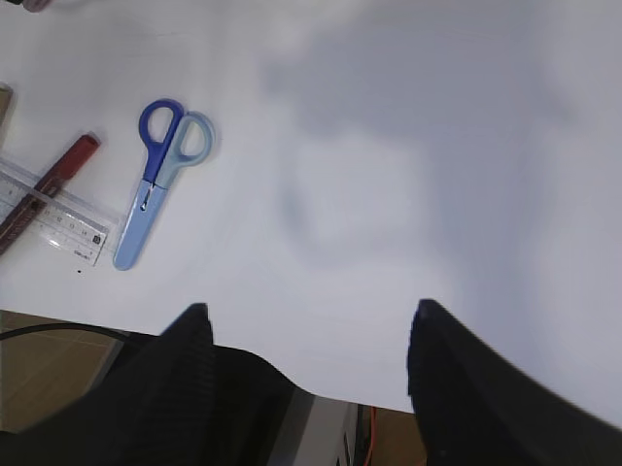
Q1. Can you tell how far the point at x=181, y=199 is from the camera (centimetres)? Answer in a sentence.
A1. In this image, the depth of the point at x=181, y=199 is roughly 32.8 centimetres.

Q2. What's the distance from my viewpoint to the point at x=62, y=369 (centimetres)? Answer in a sentence.
A2. Along the camera's viewing axis, the point at x=62, y=369 is 124.4 centimetres out.

Q3. I'd like the distance from the camera to the point at x=172, y=355. Use centimetres. Answer in a sentence.
A3. The distance from the camera to the point at x=172, y=355 comes out to 9.1 centimetres.

Q4. depth of the point at x=342, y=216
Use centimetres. Answer in a sentence.
A4. Judging by eye, the point at x=342, y=216 is 31.3 centimetres from the camera.

Q5. Compute the norm of the vector from the point at x=172, y=355 to the point at x=62, y=369. Use centimetres. Answer in a sentence.
A5. The straight-line distance between the point at x=172, y=355 and the point at x=62, y=369 is 136.1 centimetres.

Q6. Now find how far the point at x=181, y=199 is from the point at x=224, y=104. Use centimetres. Answer in a sentence.
A6. The distance from the point at x=224, y=104 to the point at x=181, y=199 is 7.1 centimetres.

Q7. How far apart, point to point, are the point at x=511, y=157 and the point at x=342, y=216 (centimetres)? Answer in a sentence.
A7. distance from the point at x=511, y=157 to the point at x=342, y=216 is roughly 11.0 centimetres

